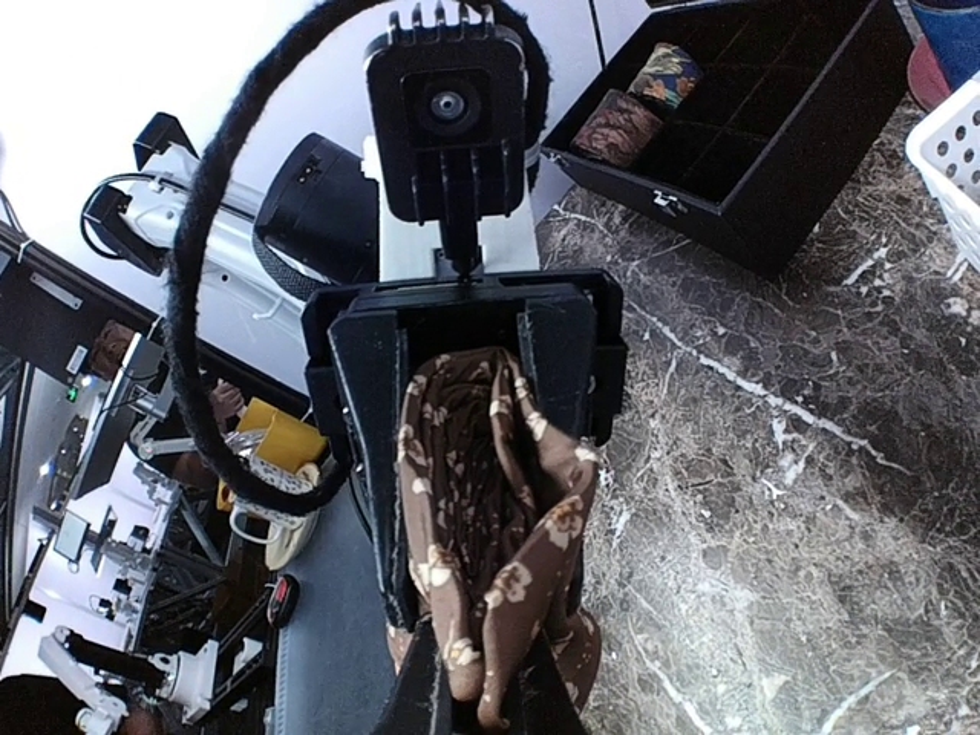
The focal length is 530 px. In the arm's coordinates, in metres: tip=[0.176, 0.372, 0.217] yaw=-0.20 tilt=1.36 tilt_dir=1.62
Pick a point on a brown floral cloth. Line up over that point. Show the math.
Brown floral cloth: at (498, 489)
Going straight down, the gripper lands at: (802, 680)
Error right in the image: about 0.013 m (measured in the arm's xy plane; from this camera angle, the point appears left of the landing spot)
Error up in the image: about 0.026 m
Image right, in the arm's axes = (cos(yaw), sin(yaw)) = (cos(-0.20), sin(-0.20)) = (0.980, -0.199)
Image up, in the arm's axes = (-sin(yaw), cos(yaw)) = (0.199, 0.980)
Move = error right * image right + error up * image up = 0.013 * (0.980, -0.199) + 0.026 * (0.199, 0.980) = (0.018, 0.023) m
New position = tip + move = (0.176, 0.372) + (0.018, 0.023) = (0.194, 0.395) m
Distance to move = sqrt(0.018^2 + 0.023^2) = 0.029 m
Lined up to begin with (within 0.02 m)? 0.029 >= 0.02, so no
